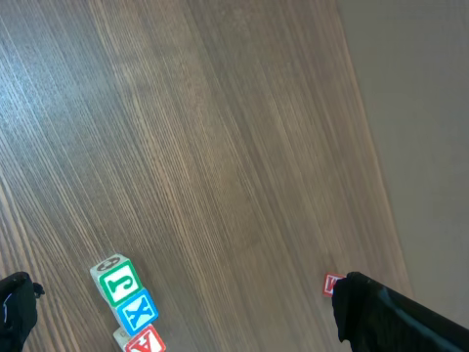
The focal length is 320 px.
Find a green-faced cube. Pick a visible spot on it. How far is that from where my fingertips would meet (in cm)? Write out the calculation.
Where the fingertips would meet: pixel (186, 289), depth ≈ 9.5 cm
Green-faced cube: pixel (114, 275), depth ≈ 25.8 cm
Ahead = object depth - fingertip depth = 25.8 - 9.5 = 16.3 cm
Right of the fingertips ≈ -6.0 cm
Down from the fingertips ≈ 4.6 cm
Distance = √(ahead² + right² + down²) = √(16.3² + (-6.0)² + 4.6²) = 18.0 cm
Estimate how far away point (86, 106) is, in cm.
28.3
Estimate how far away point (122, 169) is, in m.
0.30
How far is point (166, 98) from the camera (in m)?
0.32
